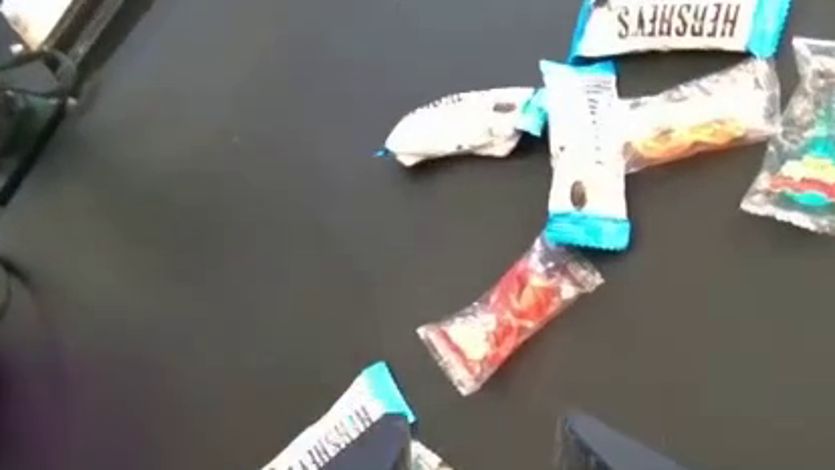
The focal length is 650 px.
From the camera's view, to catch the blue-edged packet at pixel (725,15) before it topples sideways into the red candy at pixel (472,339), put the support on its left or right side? Left.
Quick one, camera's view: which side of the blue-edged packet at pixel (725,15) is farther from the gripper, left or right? Right.
